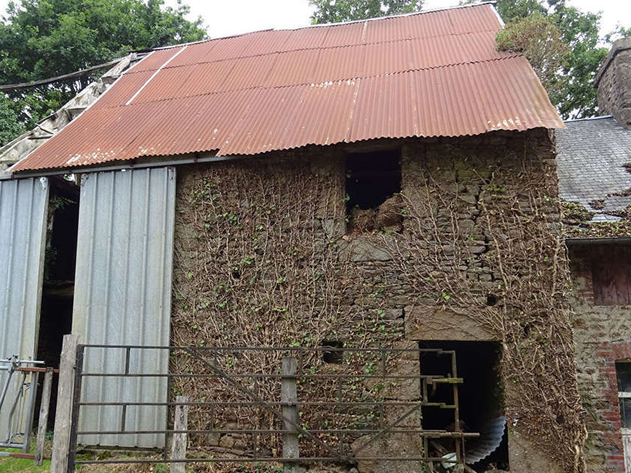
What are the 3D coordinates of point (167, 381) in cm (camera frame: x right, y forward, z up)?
(-198, 668, -194)

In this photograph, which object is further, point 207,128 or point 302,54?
point 302,54

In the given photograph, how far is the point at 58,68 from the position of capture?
54.2 feet

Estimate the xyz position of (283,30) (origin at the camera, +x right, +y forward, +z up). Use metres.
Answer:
(-0.73, 11.52, 4.58)

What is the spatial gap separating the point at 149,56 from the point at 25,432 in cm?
858

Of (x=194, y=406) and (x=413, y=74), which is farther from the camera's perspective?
(x=413, y=74)

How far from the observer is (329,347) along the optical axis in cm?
639

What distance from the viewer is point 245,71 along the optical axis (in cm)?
969

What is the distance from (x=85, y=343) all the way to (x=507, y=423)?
563 centimetres

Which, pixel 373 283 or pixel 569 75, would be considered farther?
pixel 569 75

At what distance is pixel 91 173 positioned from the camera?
24.6 feet

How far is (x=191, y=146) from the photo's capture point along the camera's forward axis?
728 cm

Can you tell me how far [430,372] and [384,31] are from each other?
6.77m

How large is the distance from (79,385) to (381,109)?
5241mm

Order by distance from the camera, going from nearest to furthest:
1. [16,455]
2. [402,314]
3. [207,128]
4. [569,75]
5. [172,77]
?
[16,455] → [402,314] → [207,128] → [172,77] → [569,75]

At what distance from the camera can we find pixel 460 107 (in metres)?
7.04

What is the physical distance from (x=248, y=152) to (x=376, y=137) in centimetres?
171

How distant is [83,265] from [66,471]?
2.99m

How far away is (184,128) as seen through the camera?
787cm

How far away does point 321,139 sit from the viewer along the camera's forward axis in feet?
22.3

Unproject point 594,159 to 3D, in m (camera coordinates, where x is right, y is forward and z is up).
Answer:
(4.88, 9.08, 1.34)

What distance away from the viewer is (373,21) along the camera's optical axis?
36.8 ft

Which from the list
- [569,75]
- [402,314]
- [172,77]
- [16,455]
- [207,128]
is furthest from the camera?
[569,75]
